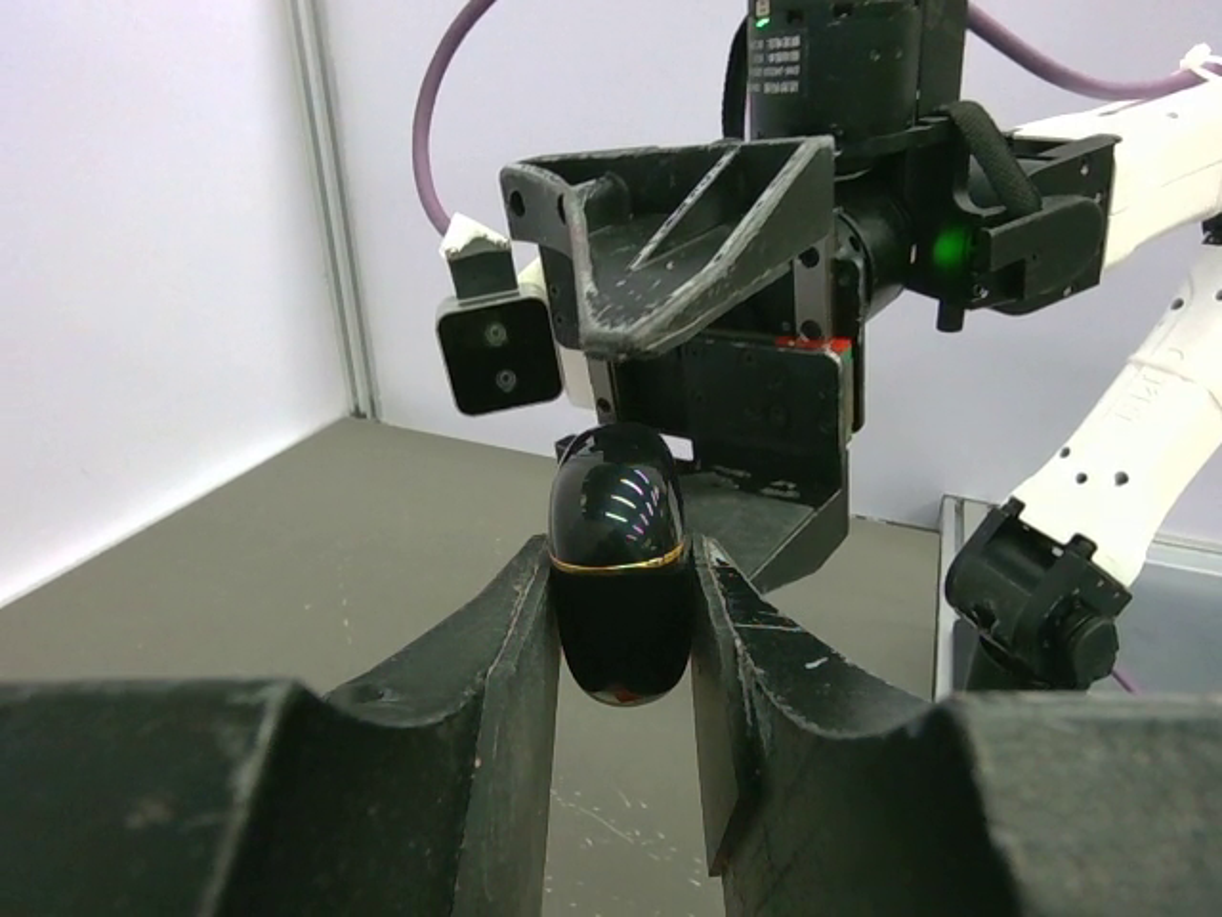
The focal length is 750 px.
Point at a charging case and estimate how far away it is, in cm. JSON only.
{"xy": [615, 575], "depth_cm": 12.2}
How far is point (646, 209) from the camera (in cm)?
19.6
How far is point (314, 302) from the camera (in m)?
0.902
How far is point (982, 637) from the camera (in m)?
0.469
